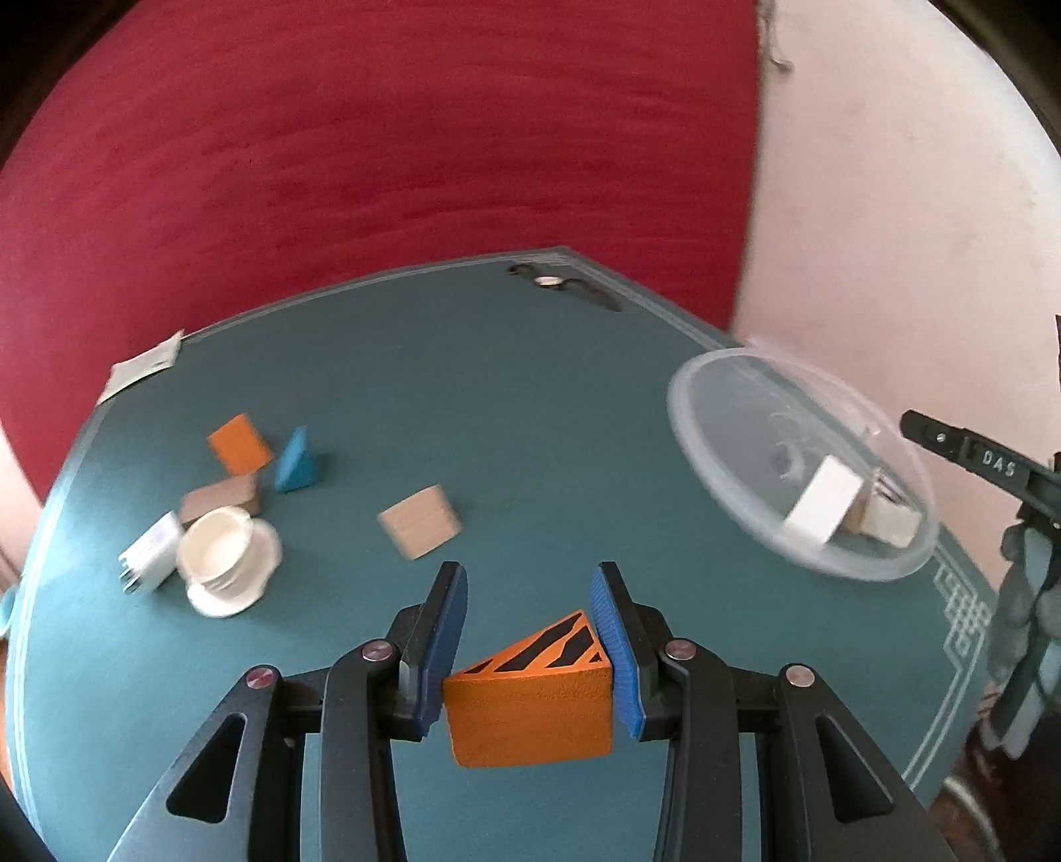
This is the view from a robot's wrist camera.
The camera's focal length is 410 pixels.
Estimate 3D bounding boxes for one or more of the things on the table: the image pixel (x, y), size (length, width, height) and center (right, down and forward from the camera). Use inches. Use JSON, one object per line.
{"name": "brown wooden block", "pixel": [419, 524], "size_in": [1.4, 0.9, 0.7], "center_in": [-2.2, 1.9, 7.9]}

